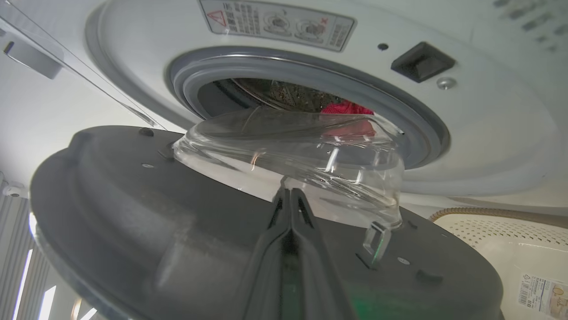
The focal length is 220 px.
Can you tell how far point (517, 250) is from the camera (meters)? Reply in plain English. Point (517, 250) is at a depth of 0.392 m.
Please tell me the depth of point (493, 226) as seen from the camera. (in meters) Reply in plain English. In this image, the depth of point (493, 226) is roughly 0.376 m.
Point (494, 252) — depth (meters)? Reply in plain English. Point (494, 252) is at a depth of 0.408 m.
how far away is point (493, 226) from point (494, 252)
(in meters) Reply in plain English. The distance of point (494, 252) from point (493, 226) is about 0.078 m.
